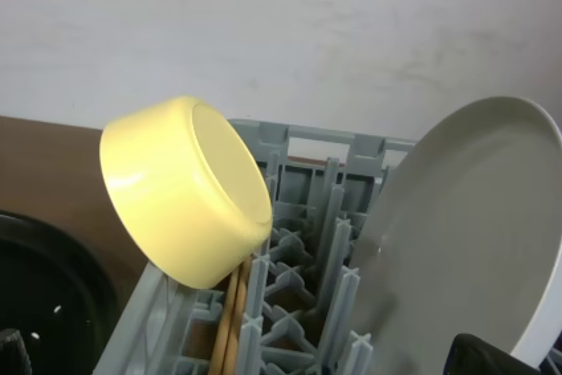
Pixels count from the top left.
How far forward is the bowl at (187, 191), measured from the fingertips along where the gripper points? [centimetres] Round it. about 12 cm
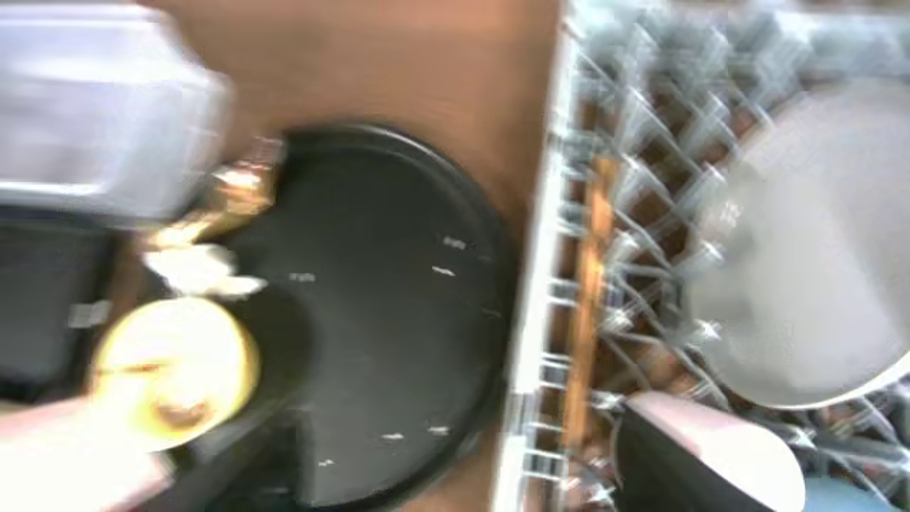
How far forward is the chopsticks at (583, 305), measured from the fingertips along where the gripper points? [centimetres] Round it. about 25 cm
